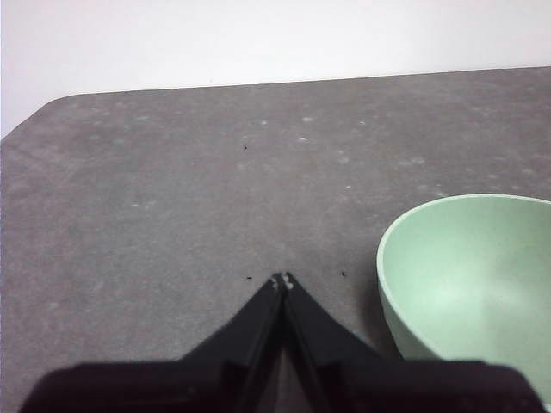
depth to the point at column 475, row 142	49.8 cm.
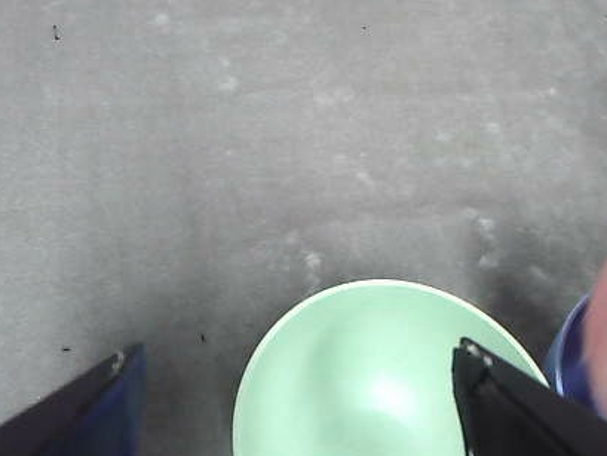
depth to the point at column 518, row 186	47.8 cm.
